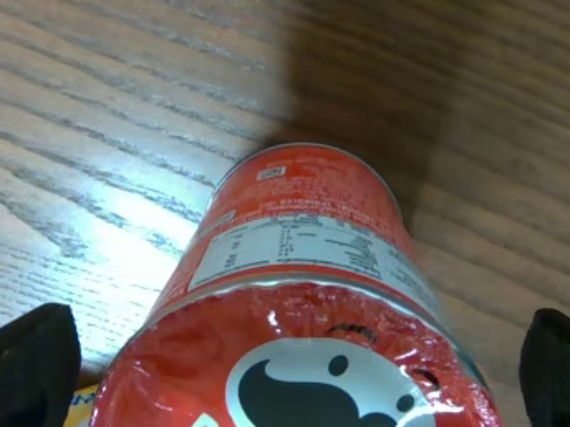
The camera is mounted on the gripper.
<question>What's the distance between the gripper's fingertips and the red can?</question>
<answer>16 mm</answer>
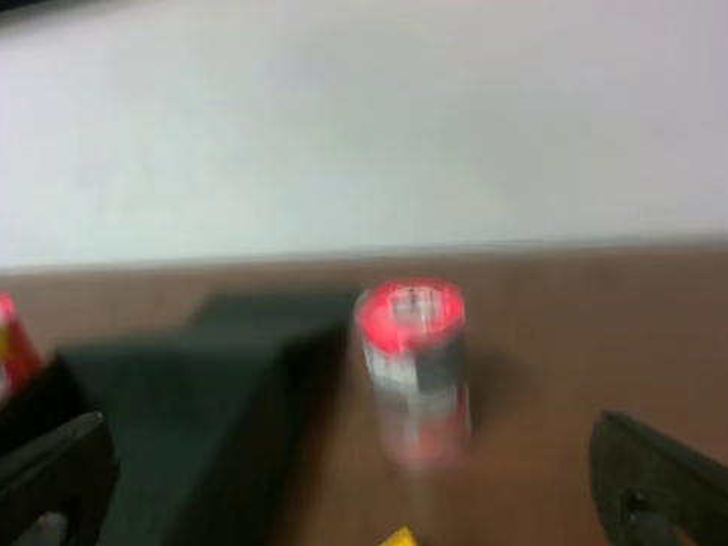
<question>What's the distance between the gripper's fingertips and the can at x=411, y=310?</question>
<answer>229 mm</answer>
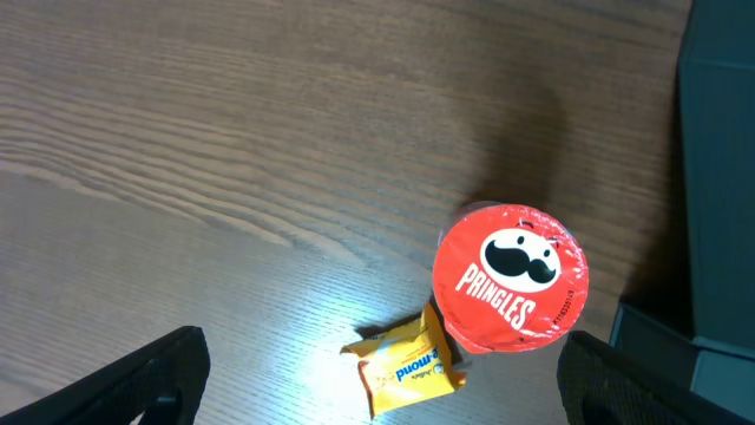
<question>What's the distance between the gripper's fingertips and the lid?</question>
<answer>106 mm</answer>
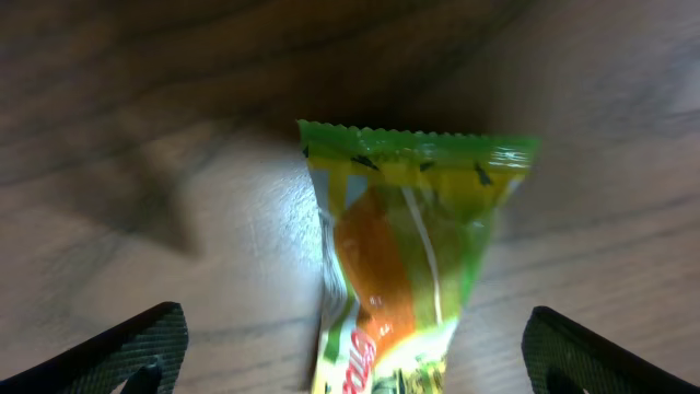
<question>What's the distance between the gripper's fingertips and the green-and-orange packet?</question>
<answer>40 mm</answer>
